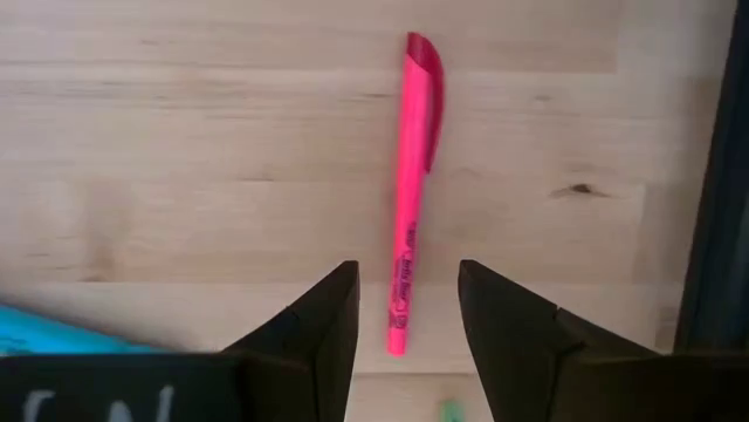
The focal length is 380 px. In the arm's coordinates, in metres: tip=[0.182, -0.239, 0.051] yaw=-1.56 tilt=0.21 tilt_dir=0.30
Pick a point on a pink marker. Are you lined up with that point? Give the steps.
Pink marker: pixel (414, 186)
Going straight down, the gripper lands at: (409, 239)
Offset right in the image ≈ 0.002 m
Offset up in the image ≈ 0.023 m
Image right, in the arm's axes = (cos(yaw), sin(yaw)) = (cos(-1.56), sin(-1.56)) = (0.011, -1.000)
Image up, in the arm's axes = (-sin(yaw), cos(yaw)) = (1.000, 0.011)
Move = offset right × image right + offset up × image up = 0.002 × (0.011, -1.000) + 0.023 × (1.000, 0.011) = (0.023, -0.002) m
Goal = tip + move = (0.182, -0.239) + (0.023, -0.002) = (0.205, -0.241) m
Length of the move = √(0.023² + (-0.002)²) = 0.023 m
Lined up (within 0.02 m)? 0.023 ≥ 0.02, so no
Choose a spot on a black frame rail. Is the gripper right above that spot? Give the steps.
Black frame rail: pixel (715, 186)
Going straight down, the gripper lands at: (409, 239)
Offset right in the image ≈ 0.134 m
Offset up in the image ≈ 0.022 m
Image right, in the arm's axes = (cos(yaw), sin(yaw)) = (cos(-1.56), sin(-1.56)) = (0.011, -1.000)
Image up, in the arm's axes = (-sin(yaw), cos(yaw)) = (1.000, 0.011)
Move = offset right × image right + offset up × image up = 0.134 × (0.011, -1.000) + 0.022 × (1.000, 0.011) = (0.023, -0.134) m
Goal = tip + move = (0.182, -0.239) + (0.023, -0.134) = (0.205, -0.373) m
Length of the move = √(0.023² + (-0.134)²) = 0.136 m
Lined up (within 0.02 m)? 0.136 ≥ 0.02, so no
